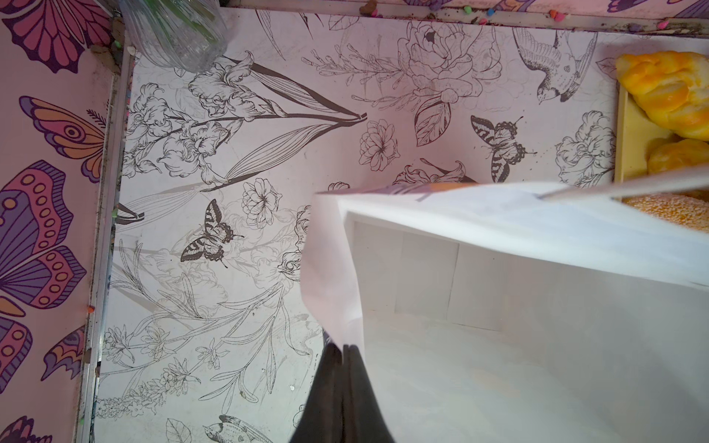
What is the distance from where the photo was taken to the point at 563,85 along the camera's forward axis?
0.332 metres

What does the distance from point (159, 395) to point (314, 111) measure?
0.420 meters

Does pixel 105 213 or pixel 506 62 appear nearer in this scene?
pixel 506 62

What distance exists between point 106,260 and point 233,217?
0.192 m

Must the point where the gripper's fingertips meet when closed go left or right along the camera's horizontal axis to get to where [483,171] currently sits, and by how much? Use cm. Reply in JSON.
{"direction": "right", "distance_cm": 18.4}

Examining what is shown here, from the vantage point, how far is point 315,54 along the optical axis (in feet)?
1.131

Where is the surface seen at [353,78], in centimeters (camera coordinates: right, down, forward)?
(1.1, -17.8, 34.2)

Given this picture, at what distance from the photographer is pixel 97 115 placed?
383 mm

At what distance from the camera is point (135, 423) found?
1.111ft

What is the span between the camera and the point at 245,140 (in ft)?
1.129

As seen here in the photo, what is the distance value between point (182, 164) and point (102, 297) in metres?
0.207

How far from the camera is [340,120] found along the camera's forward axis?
341mm

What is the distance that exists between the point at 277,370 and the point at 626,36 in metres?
0.624

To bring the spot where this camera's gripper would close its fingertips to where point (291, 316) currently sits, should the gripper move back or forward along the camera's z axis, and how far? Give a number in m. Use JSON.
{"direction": "forward", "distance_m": 0.240}

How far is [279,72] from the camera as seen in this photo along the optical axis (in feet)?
1.134

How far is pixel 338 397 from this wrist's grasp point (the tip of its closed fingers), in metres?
0.027

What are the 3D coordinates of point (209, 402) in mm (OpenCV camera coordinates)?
(-184, 234, 336)

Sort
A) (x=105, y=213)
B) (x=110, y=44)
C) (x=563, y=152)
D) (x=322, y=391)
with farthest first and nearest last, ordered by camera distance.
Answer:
(x=110, y=44)
(x=105, y=213)
(x=563, y=152)
(x=322, y=391)

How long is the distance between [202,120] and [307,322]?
0.298 metres

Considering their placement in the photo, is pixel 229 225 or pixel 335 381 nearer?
pixel 335 381

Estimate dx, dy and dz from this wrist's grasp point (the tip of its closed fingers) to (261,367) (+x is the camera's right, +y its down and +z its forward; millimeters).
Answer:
(-113, 139, 240)

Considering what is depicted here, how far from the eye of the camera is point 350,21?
0.344 m

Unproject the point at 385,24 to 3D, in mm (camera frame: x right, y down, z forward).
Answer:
(55, -249, 343)

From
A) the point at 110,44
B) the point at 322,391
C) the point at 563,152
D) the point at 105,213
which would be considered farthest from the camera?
the point at 110,44

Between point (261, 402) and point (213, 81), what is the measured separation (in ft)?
1.371

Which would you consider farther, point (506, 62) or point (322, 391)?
point (506, 62)

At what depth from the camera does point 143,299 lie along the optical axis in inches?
13.48
